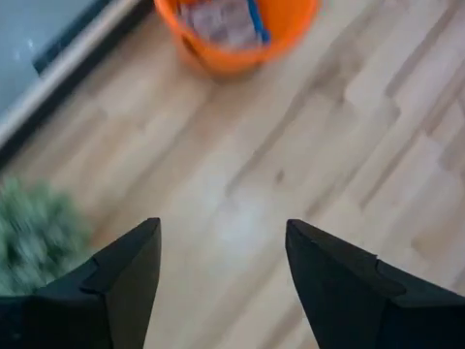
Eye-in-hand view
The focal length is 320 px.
What's the straight-line gap from fingertip to the orange basket at (x=203, y=49) in mm? Digits only.
Answer:
226
